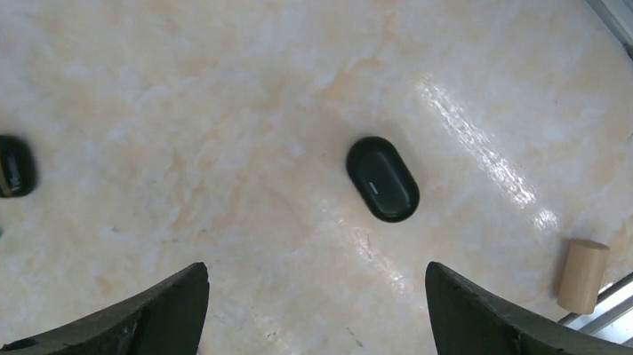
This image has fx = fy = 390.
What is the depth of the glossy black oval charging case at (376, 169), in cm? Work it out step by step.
Physical size ≈ 6.6 cm
Edge pixels: (359, 140), (405, 218)
Size in pixels = √((405 - 359)² + (218 - 140)²) = 91 px
Distance from the camera = focal length · physical size / size in pixels = 390 · 6.6 / 91 = 28.3 cm
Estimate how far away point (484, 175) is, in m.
0.287
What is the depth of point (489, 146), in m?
0.282
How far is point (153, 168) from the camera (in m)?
0.320
